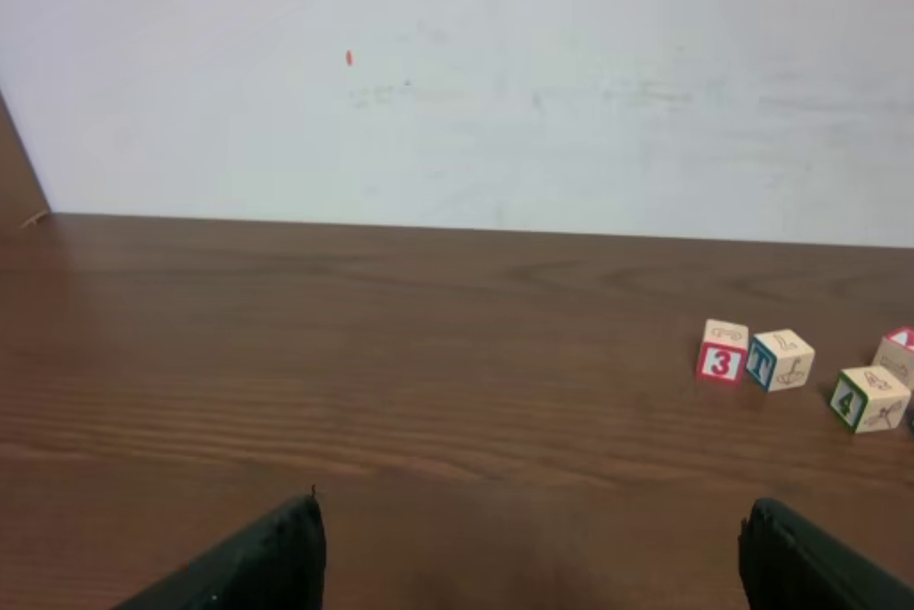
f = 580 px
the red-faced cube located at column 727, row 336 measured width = 3 cm
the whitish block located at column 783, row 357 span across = 4 cm
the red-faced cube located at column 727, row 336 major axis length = 4 cm
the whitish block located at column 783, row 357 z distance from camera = 38 cm
